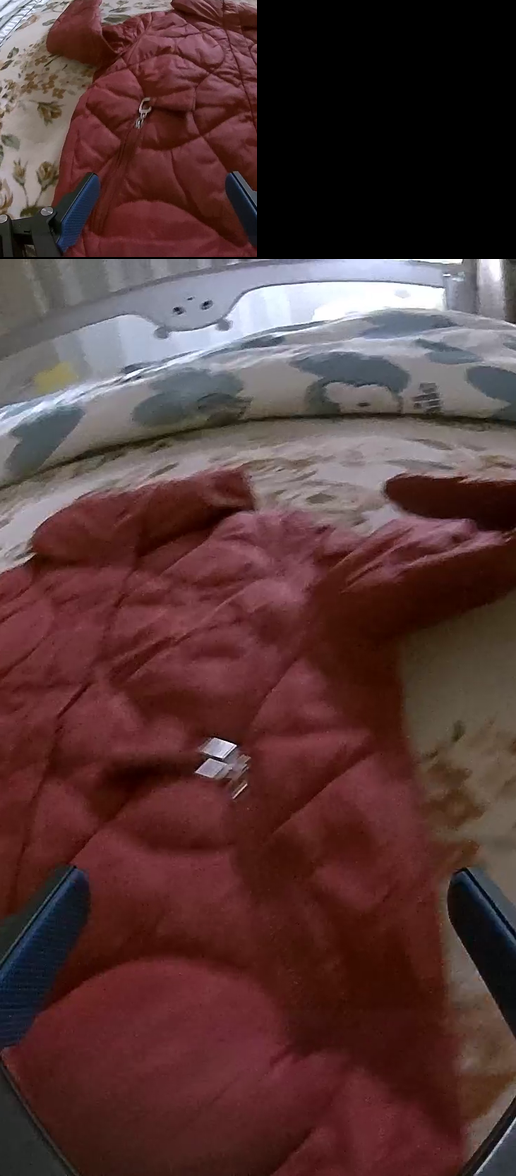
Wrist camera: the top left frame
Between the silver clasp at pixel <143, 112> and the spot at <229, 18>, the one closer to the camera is the silver clasp at pixel <143, 112>.
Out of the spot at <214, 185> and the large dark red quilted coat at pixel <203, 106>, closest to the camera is the spot at <214, 185>.
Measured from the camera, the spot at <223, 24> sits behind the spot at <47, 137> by 5 cm.
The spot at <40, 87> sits 35 cm from the camera.
